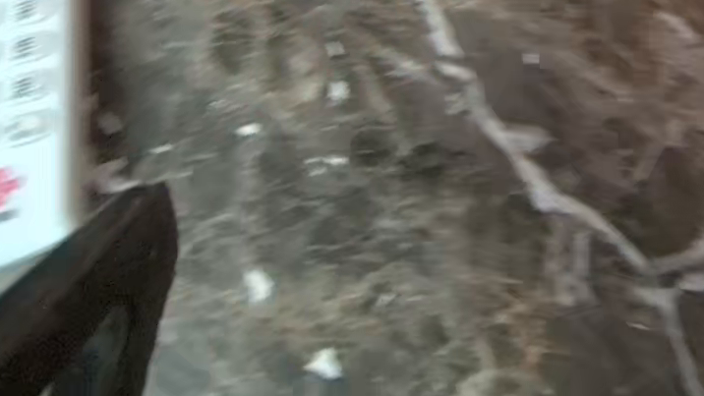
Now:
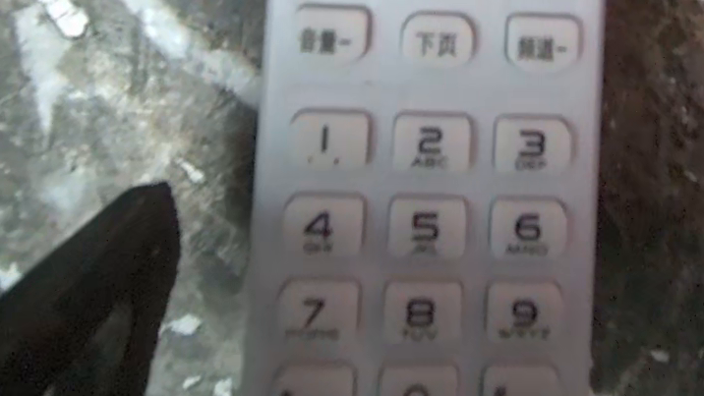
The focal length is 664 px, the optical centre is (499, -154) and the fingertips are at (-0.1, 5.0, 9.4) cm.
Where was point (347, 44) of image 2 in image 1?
out of view
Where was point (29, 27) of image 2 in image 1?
out of view
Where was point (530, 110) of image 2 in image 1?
out of view
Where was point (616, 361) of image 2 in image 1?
[134, 159]
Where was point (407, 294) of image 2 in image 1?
out of view
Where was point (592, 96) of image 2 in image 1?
out of view
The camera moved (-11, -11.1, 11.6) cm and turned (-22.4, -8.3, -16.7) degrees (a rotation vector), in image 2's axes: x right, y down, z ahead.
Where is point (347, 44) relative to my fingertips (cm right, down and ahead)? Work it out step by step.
Match in image 1: out of view, so can't triangulate
Estimated depth ≈ 9.7 cm
Right of the camera ≈ -2.2 cm
Down from the camera ≈ 2.7 cm
From the fingertips = (right, down, depth) − fingertips = (-2.2, 2.7, 9.7) − (-0.1, 5.0, 9.4) = (-2.1, -2.3, 0.3) cm
Between the fingers? no
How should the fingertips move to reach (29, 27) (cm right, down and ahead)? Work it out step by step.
Match in image 1: out of view, so can't triangulate
Estimated depth ≈ 10.8 cm
Right of the camera ≈ -7.7 cm
Down from the camera ≈ 2.7 cm
From the fingertips = (right, down, depth) − fingertips = (-7.7, 2.7, 10.8) − (-0.1, 5.0, 9.4) = (-7.6, -2.3, 1.4) cm
Between the fingers? no
